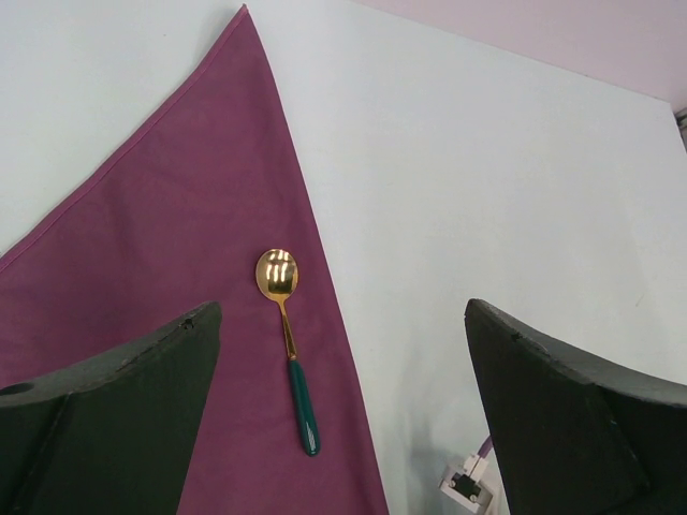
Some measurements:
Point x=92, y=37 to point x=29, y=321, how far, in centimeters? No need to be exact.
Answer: roughly 26cm
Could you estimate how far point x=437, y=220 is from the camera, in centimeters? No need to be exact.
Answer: 49cm, roughly.
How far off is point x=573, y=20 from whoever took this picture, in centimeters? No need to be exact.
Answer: It's roughly 58cm from the lens.
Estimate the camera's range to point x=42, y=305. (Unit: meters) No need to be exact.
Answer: I'd estimate 0.31m.
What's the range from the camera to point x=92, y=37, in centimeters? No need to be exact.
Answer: I'd estimate 38cm.
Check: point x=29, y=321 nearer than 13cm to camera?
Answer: No.
